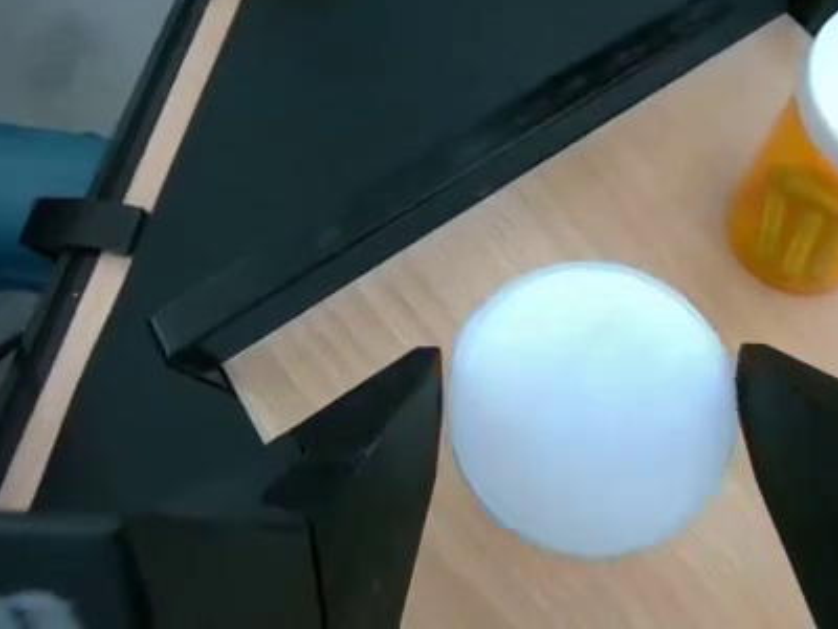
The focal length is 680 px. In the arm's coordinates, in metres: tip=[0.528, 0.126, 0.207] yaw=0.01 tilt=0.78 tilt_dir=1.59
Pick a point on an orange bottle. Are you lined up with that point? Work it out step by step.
Orange bottle: pixel (587, 409)
Spot straight below the gripper: (587, 371)
Gap right in the picture ≈ -0.001 m
Gap up in the picture ≈ -0.008 m
Picture right, in the arm's axes = (cos(yaw), sin(yaw)) = (cos(0.01), sin(0.01)) = (1.000, 0.010)
Picture up, in the arm's axes = (-sin(yaw), cos(yaw)) = (-0.010, 1.000)
Move = gap right × picture right + gap up × picture up = -0.001 × (1.000, 0.010) + (-0.008) × (-0.010, 1.000) = (-0.001, -0.008) m
New position = tip + move = (0.528, 0.126) + (-0.001, -0.008) = (0.527, 0.118) m
Length of the move = √((-0.001)² + (-0.008)²) = 0.008 m
Lined up (within 0.02 m)? 0.008 < 0.02, so yes
